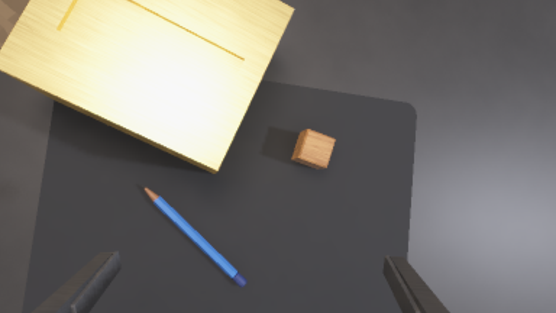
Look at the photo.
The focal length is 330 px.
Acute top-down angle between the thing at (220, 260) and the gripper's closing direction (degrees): 44
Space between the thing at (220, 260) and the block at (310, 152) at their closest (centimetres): 10.1
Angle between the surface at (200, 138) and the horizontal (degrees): 0
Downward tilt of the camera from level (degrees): 77
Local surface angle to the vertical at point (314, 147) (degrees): 90
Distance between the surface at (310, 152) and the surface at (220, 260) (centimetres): 11.6
